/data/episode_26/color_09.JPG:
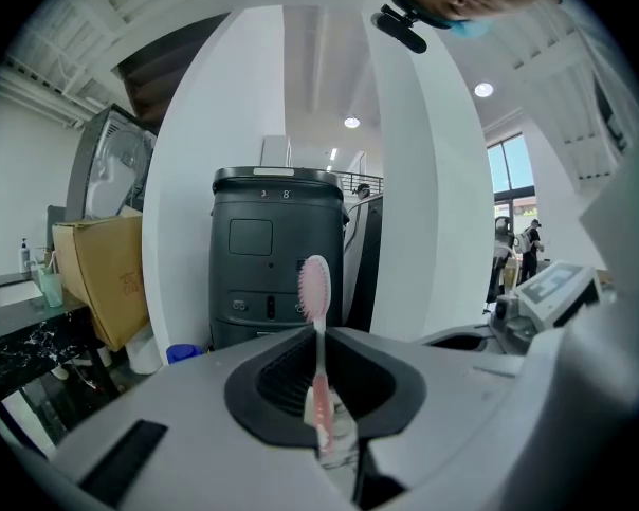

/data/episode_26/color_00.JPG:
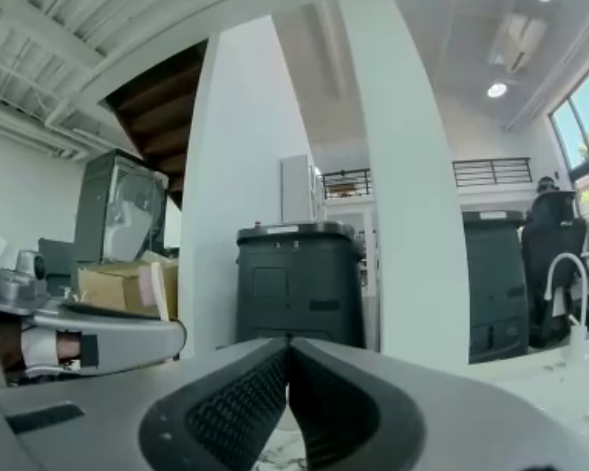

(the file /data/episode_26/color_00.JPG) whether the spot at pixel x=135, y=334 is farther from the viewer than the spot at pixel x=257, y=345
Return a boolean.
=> True
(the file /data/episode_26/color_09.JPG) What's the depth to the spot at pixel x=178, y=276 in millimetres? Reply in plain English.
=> Somewhere near 512 mm.
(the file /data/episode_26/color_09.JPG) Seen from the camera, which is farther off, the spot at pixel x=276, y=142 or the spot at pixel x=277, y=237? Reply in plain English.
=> The spot at pixel x=276, y=142 is the farther one.
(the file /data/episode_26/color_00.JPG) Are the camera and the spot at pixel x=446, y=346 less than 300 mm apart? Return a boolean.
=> False
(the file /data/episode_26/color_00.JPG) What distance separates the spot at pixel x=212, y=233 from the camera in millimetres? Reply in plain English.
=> 1113 mm.
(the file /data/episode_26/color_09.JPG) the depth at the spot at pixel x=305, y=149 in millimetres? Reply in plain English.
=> Estimated at 4895 mm.
